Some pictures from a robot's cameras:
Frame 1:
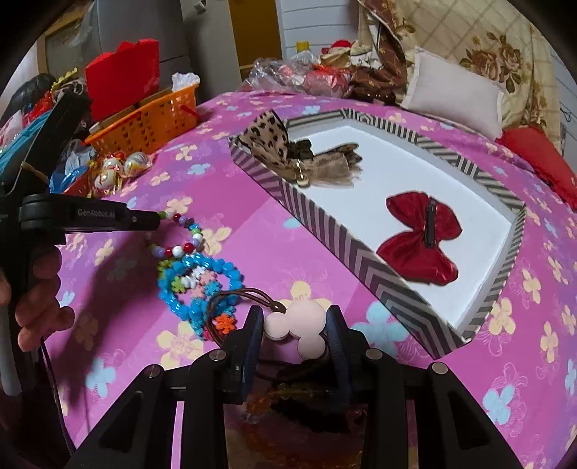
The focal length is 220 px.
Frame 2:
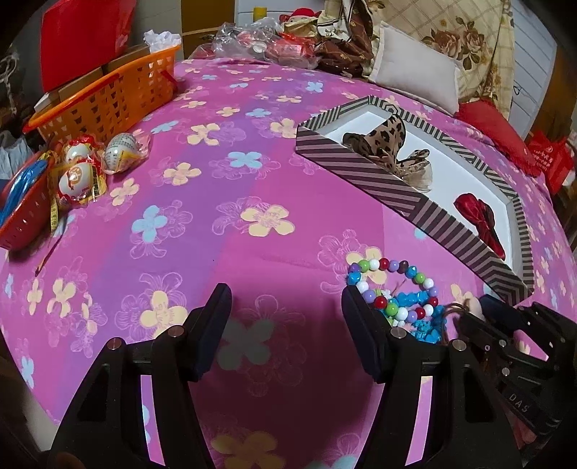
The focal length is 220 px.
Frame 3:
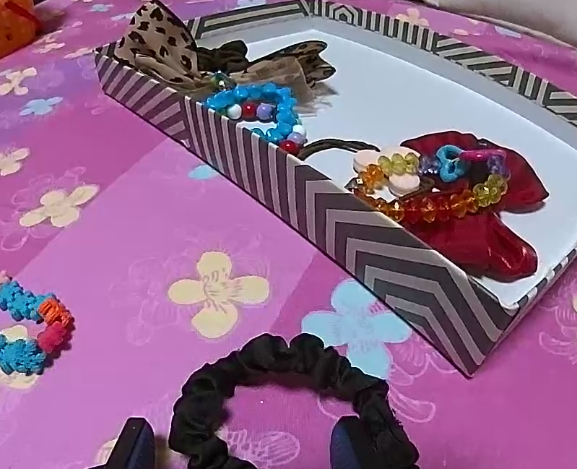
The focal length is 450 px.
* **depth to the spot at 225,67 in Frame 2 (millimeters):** 484
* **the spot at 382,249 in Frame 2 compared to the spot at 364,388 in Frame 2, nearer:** spot at 364,388 in Frame 2
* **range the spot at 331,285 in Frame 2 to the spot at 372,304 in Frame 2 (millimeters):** 35
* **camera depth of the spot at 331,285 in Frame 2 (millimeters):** 158
